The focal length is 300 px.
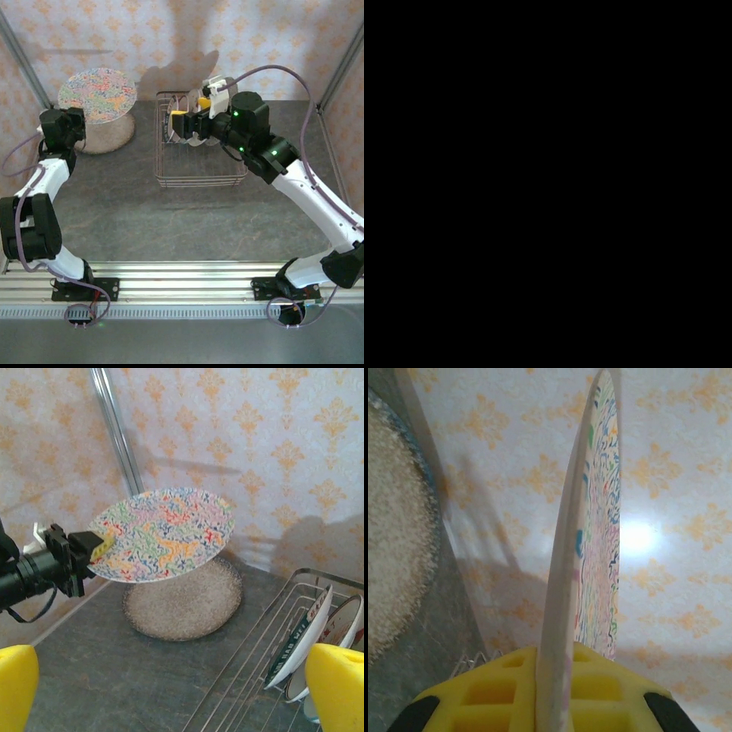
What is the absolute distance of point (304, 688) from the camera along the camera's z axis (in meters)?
0.39

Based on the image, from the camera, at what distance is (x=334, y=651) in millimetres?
84

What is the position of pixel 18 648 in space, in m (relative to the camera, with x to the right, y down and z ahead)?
(-0.048, 0.029, 0.084)

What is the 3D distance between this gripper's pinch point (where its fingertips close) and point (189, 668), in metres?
0.49

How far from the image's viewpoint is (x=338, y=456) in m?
0.46

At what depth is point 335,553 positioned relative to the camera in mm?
560

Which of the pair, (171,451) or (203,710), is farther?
(171,451)

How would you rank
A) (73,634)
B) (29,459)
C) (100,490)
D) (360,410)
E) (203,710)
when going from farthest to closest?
(100,490) → (73,634) → (29,459) → (203,710) → (360,410)

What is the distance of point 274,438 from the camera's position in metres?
0.51

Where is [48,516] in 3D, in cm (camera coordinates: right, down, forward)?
(-31.4, -7.8, 68.4)

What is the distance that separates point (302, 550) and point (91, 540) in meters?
0.41

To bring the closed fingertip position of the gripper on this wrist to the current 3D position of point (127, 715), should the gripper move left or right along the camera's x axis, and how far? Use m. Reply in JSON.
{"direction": "left", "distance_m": 0.090}

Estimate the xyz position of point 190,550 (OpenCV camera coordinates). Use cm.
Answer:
(1.2, 0.2, 42.9)

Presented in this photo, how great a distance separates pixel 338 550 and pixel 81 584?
0.45m

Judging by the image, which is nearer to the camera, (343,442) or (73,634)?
(343,442)

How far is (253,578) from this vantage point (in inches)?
27.30

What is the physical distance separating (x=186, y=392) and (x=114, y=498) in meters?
0.35

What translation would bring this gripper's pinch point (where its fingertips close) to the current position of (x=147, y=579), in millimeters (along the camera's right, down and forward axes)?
(-43, 4, 298)

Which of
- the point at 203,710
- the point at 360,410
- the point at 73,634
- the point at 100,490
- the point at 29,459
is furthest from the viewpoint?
the point at 100,490

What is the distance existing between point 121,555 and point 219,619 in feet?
0.85

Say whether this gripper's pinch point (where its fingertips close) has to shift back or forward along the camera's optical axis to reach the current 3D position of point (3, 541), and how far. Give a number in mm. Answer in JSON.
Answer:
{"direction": "forward", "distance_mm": 243}

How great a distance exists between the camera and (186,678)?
530 mm

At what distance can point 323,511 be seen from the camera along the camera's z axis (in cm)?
52.8

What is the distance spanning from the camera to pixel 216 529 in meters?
0.46

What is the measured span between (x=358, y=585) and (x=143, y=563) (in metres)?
0.36

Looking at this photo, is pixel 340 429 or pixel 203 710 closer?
pixel 340 429

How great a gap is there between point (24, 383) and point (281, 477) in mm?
532
